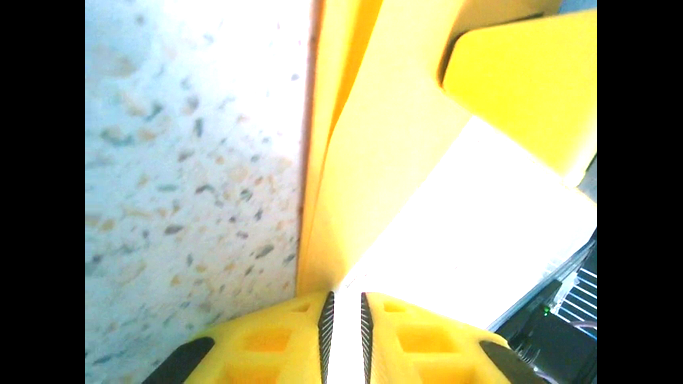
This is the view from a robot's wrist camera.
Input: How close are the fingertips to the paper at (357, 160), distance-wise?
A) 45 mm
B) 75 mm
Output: A
